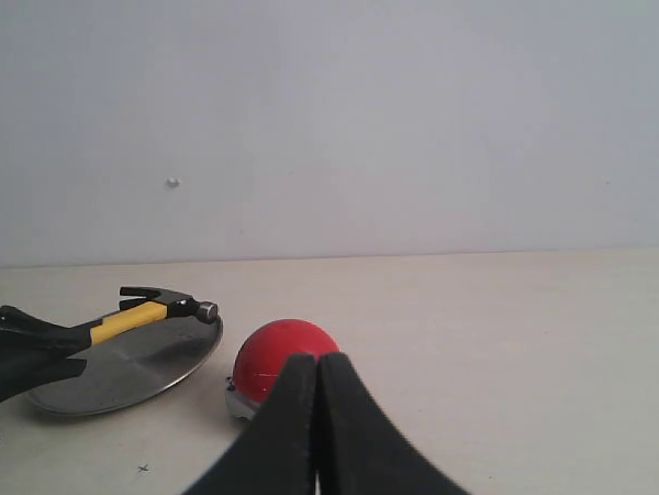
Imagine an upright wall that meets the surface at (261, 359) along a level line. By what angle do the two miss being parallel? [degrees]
55
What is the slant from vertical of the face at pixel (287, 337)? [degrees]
74
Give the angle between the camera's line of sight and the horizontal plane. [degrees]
22
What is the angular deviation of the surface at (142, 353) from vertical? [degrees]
86
